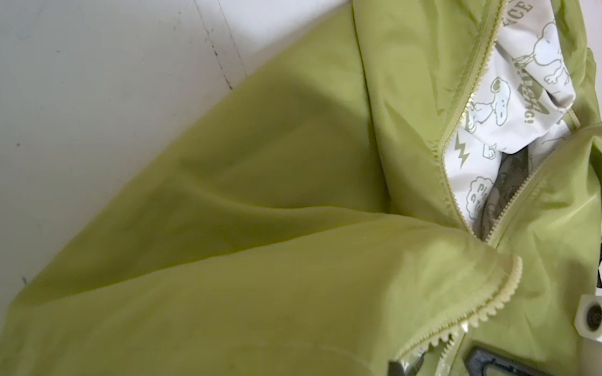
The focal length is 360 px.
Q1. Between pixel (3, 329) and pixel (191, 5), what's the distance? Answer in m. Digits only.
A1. 0.148

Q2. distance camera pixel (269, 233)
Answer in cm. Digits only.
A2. 19.3

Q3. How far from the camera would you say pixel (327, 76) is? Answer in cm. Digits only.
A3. 21.7

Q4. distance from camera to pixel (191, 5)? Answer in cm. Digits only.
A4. 19.2

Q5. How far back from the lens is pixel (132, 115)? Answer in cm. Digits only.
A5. 18.1

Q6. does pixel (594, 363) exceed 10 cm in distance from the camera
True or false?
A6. True

